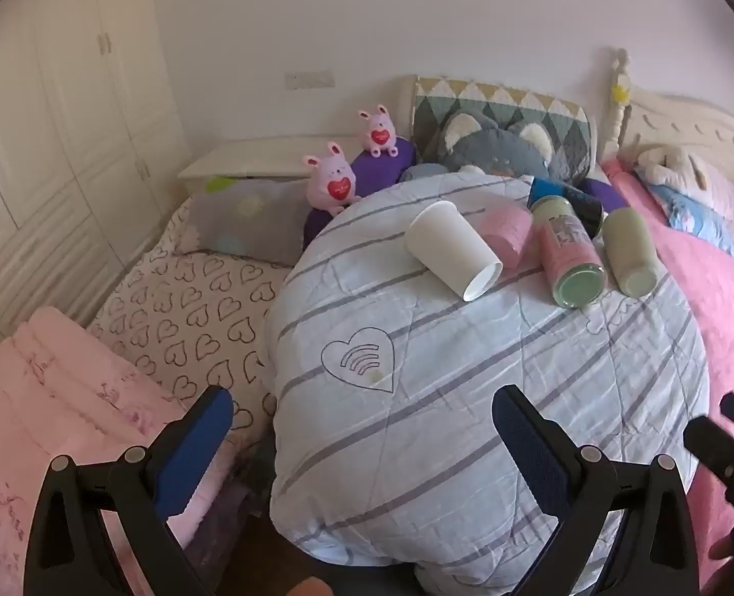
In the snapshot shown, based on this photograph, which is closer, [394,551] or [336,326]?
[394,551]

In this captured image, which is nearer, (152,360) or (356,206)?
(356,206)

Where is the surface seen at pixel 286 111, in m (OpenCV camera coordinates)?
(-0.393, -0.914, 1.305)

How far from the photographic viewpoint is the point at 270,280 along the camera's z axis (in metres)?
0.957

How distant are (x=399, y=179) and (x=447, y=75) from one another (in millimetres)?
569

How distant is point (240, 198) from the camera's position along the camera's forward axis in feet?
3.412

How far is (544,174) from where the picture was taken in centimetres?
82.3

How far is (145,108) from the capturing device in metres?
1.176

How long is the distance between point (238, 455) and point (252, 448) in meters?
0.100

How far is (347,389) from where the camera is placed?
9.76 inches

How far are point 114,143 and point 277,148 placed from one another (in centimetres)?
92.8

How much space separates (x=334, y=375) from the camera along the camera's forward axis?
258 mm

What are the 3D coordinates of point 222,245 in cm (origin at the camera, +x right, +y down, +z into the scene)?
(-52.9, -19.3, 104.9)

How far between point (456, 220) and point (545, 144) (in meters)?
0.817

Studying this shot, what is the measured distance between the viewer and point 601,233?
1.138 feet

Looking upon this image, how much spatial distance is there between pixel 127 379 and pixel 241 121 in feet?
4.697

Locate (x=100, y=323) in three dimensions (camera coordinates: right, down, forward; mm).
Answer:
(-1023, 98, 876)

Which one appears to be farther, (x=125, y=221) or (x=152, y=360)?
(x=125, y=221)

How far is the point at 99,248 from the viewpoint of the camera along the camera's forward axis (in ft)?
3.853

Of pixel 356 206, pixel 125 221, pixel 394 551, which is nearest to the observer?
pixel 394 551

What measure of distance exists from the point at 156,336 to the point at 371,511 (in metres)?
0.930

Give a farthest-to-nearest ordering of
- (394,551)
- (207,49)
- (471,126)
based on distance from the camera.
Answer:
(207,49) > (471,126) > (394,551)

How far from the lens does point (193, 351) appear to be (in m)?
0.788
